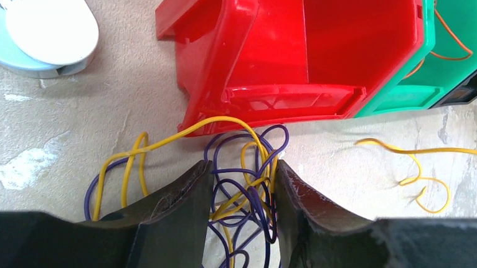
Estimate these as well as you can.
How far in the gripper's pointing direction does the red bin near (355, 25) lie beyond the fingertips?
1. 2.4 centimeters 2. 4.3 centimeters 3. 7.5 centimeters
3
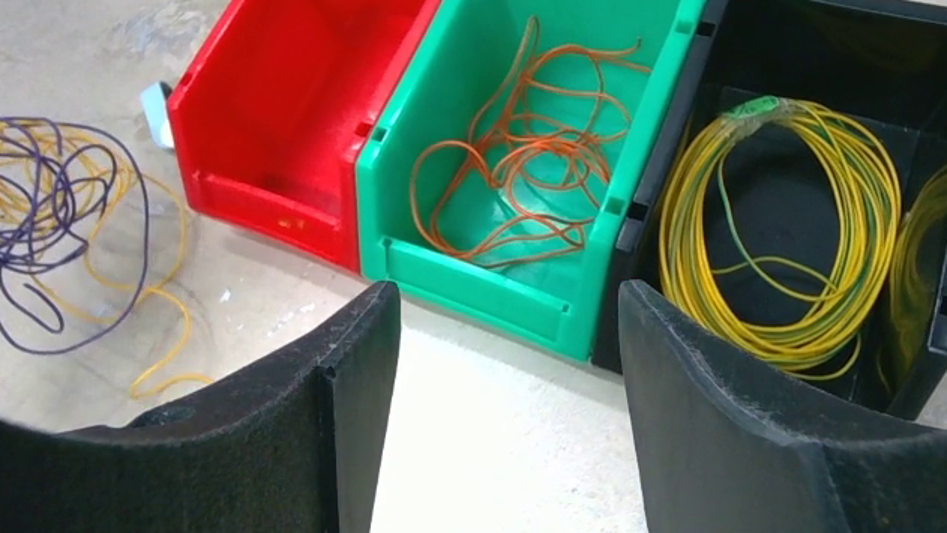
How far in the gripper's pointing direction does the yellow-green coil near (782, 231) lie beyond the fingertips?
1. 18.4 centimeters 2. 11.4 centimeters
2
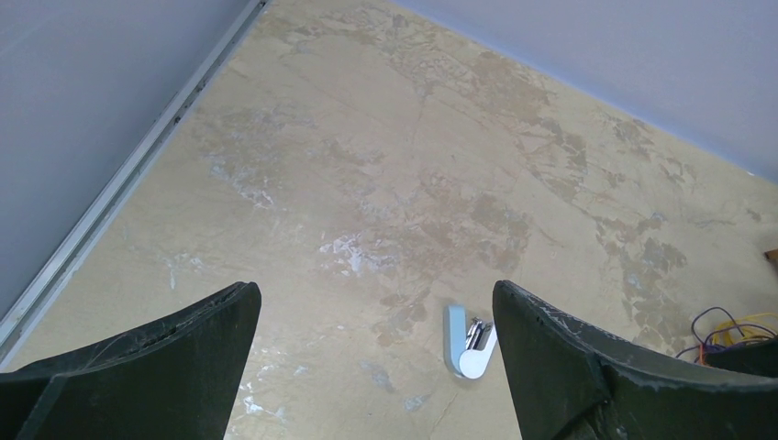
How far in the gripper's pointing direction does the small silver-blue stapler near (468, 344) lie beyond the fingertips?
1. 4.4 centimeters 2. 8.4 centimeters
2
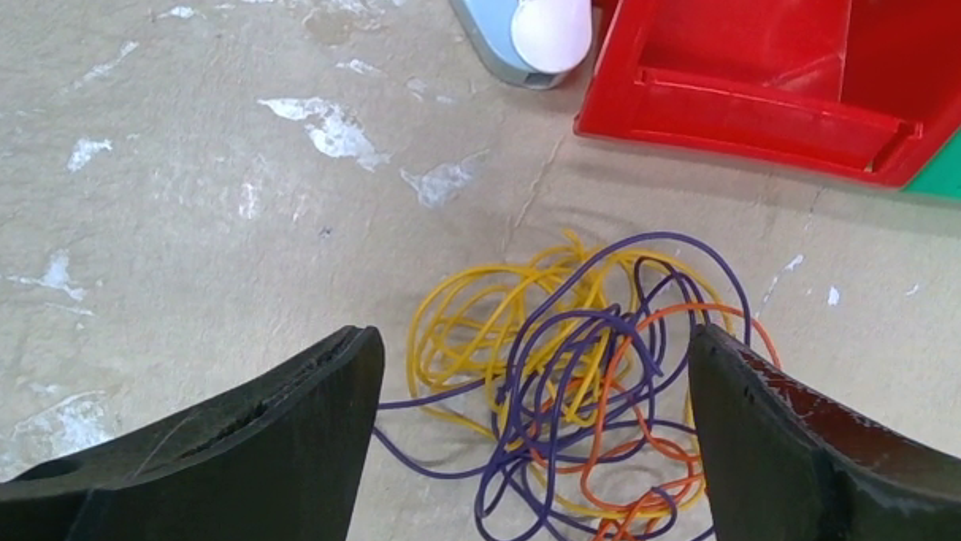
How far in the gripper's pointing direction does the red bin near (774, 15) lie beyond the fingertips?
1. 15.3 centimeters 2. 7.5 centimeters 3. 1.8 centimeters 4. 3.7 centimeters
1
